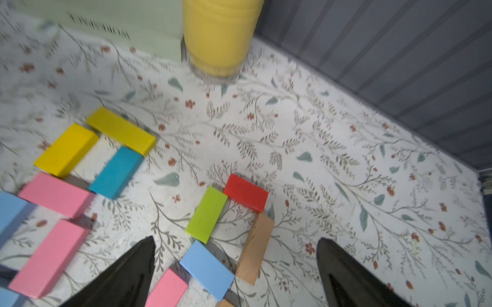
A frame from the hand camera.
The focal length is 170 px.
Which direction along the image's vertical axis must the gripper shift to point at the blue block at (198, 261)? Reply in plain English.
Go down to aim at the blue block at (198, 261).

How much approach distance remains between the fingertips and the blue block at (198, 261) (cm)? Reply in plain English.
6.1 centimeters more.

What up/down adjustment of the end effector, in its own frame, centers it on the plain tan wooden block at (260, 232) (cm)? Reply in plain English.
The up/down offset of the plain tan wooden block at (260, 232) from the tool axis, in the end effector's frame, is 10.3 centimeters down.

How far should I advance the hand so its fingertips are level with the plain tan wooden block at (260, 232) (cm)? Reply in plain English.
Approx. 9.4 centimeters.

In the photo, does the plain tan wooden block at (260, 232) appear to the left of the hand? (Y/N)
N

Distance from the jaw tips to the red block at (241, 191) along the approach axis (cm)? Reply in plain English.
The red block at (241, 191) is 12.9 centimeters ahead.

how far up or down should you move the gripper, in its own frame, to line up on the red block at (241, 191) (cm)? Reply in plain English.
The TCP, moving up or down in the gripper's own frame to center on the red block at (241, 191), needs to go 6.7 centimeters down.

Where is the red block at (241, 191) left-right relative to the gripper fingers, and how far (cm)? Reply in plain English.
Roughly 0.2 centimeters to the right.

